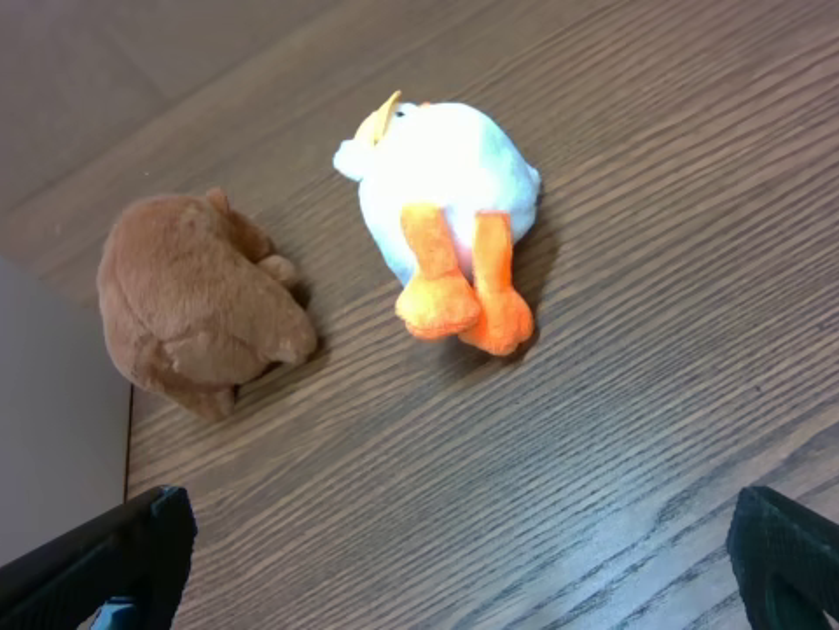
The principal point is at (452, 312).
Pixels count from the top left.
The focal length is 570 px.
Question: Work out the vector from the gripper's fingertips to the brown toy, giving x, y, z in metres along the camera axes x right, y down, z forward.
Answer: (-0.107, -0.033, 0.147)

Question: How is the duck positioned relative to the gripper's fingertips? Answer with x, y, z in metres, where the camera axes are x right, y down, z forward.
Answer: (-0.004, -0.091, 0.133)

